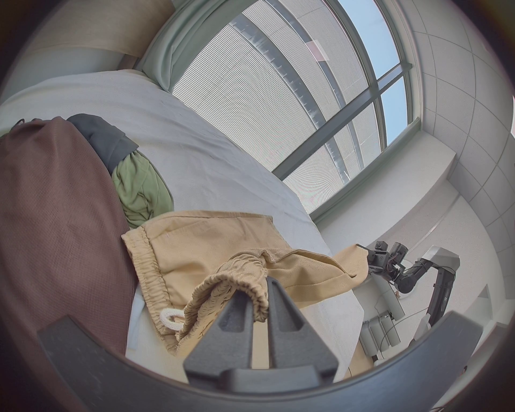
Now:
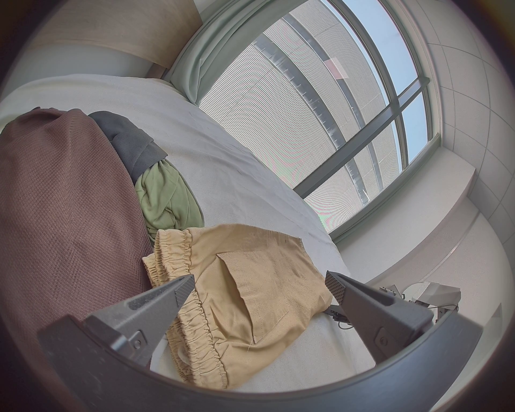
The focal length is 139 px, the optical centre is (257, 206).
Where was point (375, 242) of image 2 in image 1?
[354, 220]
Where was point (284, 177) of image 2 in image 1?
[263, 159]
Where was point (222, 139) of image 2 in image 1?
[195, 125]
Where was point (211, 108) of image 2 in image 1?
[185, 94]
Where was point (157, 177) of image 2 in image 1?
[130, 167]
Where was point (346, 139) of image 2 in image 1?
[326, 120]
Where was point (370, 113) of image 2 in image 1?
[352, 96]
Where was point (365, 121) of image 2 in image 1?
[346, 103]
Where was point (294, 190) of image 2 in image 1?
[273, 171]
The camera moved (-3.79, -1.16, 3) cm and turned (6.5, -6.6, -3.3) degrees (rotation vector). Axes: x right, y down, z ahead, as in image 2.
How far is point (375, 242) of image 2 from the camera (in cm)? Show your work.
Match in image 1: (354, 220)
Lens distortion: too large to triangulate
Estimated depth: about 153.3 cm
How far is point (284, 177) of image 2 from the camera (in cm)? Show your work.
Match in image 1: (263, 159)
Lens distortion: small
Without the rotation = (263, 159) rotated by (-6.5, 6.6, 3.3) degrees = (281, 176)
Shift in x = 281 - 284 = -3 px, too small to triangulate
Estimated depth: about 142.1 cm
